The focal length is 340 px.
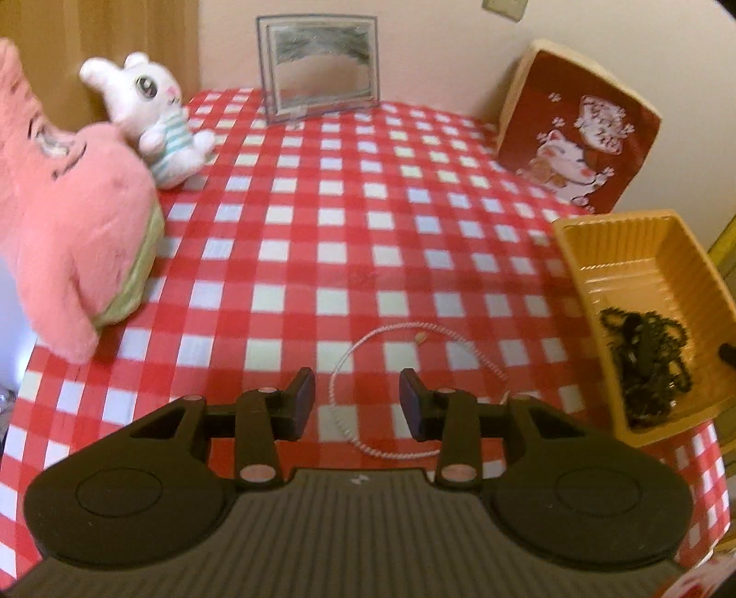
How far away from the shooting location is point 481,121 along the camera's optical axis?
0.61 meters

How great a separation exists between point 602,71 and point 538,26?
21.0cm

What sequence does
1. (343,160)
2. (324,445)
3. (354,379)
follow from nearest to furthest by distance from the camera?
(324,445), (354,379), (343,160)

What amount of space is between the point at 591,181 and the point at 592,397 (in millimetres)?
355

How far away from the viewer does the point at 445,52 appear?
0.51 meters

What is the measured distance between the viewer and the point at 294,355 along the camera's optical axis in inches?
10.04

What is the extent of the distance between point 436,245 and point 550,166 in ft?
0.92

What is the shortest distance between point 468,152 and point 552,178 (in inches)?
5.71

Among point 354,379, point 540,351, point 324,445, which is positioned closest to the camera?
point 324,445

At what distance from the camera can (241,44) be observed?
0.48m

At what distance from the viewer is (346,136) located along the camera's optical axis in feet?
1.55

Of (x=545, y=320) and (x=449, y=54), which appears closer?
(x=545, y=320)

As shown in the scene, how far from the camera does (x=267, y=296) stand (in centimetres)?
28.3

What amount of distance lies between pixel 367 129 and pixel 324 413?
43.5 centimetres

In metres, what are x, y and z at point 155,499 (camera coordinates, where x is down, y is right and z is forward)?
(0.038, -0.037, 0.046)

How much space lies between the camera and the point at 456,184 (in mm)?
437

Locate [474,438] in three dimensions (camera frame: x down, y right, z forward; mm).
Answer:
(34, 27, 72)

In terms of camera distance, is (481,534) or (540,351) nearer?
(481,534)

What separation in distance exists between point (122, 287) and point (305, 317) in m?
0.15

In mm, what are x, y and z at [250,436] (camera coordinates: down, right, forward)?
(34, -25, 73)

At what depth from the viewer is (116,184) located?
0.18m

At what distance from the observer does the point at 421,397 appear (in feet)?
0.33

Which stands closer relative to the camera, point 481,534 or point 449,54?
point 481,534
